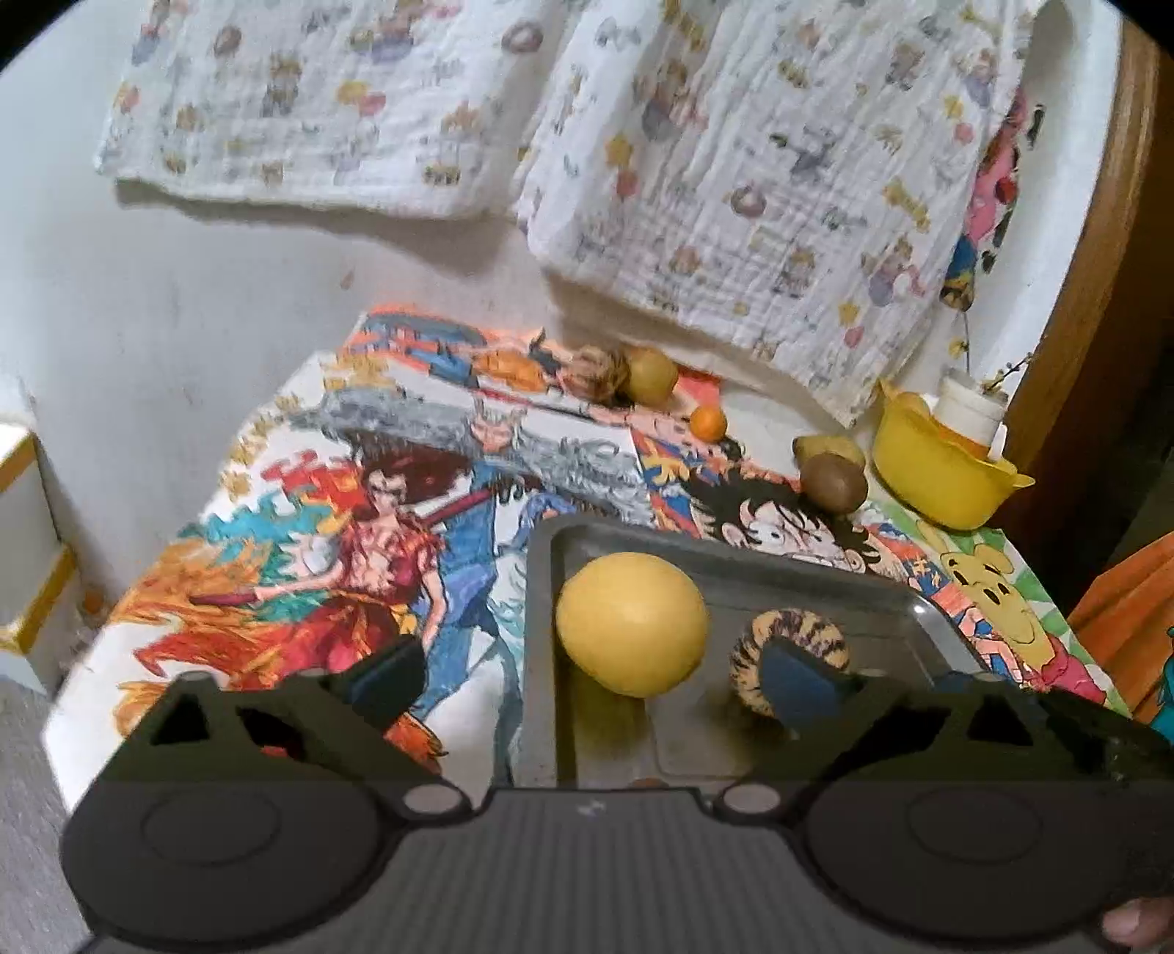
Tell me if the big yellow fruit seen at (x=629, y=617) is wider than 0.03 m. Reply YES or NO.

YES.

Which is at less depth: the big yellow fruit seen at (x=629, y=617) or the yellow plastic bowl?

big yellow fruit

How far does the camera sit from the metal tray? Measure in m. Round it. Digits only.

0.19

